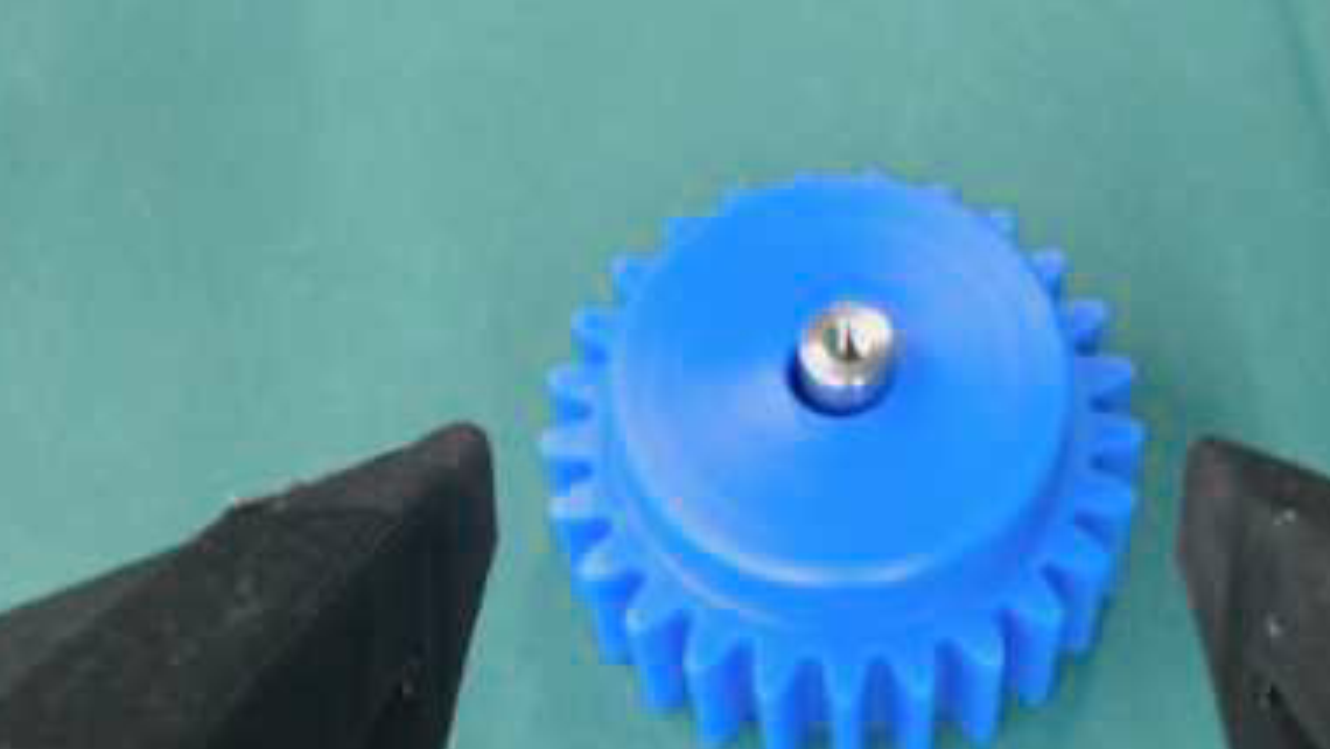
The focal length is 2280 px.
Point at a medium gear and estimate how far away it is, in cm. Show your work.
Position in the image: (838, 446)
Edges: (551, 474), (1135, 474)
Apparent size = 1135 - 551 = 584 px
True size: about 7.6 cm
Depth = focal length * true size / apparent size = 2280 * 7.6 / 584 = 29.7 cm
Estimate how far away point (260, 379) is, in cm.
33.5
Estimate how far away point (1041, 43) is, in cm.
36.1
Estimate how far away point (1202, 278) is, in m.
0.341
